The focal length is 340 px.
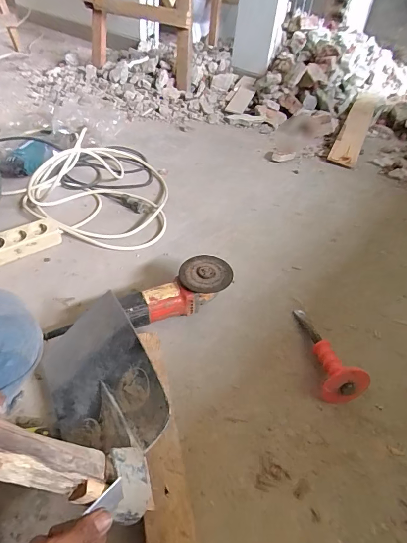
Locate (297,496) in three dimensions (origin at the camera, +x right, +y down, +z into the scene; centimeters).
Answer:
(12.6, 30.0, 45.5)

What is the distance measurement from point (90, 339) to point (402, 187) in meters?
1.122

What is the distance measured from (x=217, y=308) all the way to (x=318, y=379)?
0.742 ft

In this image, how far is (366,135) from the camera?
55.79 inches

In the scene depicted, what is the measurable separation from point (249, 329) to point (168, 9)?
143.4 centimetres

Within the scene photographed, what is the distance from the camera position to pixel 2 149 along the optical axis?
1044 mm

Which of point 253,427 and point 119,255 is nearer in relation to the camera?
point 253,427

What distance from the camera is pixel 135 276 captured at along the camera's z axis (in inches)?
29.09

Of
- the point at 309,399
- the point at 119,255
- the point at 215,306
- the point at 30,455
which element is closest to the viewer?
the point at 30,455

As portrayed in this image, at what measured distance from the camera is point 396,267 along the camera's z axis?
0.824 metres

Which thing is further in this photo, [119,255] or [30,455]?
[119,255]

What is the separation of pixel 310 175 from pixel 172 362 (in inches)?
34.31

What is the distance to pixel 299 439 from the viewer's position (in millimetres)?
508

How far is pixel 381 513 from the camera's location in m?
0.445

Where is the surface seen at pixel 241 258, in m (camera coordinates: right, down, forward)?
(0.090, -0.031, 0.810)

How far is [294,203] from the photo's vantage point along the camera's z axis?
3.342 ft

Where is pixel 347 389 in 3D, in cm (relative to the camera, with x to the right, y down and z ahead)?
(22.5, 18.4, 53.1)

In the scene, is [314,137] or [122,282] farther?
[314,137]

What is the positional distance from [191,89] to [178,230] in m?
1.064

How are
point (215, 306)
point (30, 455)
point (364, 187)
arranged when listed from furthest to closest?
point (364, 187) > point (215, 306) > point (30, 455)

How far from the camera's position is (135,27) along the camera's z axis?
1.965m

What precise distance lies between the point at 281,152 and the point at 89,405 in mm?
1101

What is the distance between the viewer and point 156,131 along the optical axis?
1.355 metres
